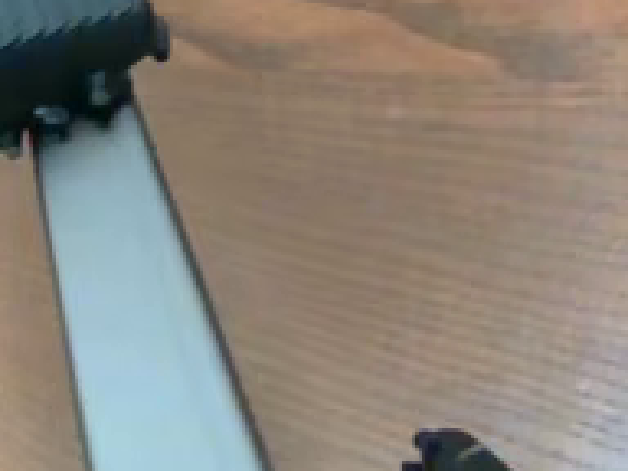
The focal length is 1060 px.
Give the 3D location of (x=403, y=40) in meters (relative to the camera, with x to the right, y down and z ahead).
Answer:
(0.020, -0.045, 0.250)

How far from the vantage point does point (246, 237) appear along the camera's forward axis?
0.947 ft

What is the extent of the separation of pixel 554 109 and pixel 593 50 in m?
0.014

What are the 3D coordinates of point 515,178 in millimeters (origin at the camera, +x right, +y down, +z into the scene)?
(42, -13, 237)

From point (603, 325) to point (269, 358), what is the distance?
3.68 inches

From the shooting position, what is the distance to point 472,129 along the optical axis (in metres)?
0.242

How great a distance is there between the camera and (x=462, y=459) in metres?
0.091

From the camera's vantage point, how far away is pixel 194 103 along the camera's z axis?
0.970ft

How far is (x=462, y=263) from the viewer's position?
0.247 meters

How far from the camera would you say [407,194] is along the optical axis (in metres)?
0.255

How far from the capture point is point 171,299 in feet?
0.211

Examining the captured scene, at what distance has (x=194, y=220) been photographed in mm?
301

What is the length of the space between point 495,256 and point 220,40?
0.097 metres

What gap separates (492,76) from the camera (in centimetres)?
23.7

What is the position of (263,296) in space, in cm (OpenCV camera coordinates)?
(-1.5, 1.6, 28.7)
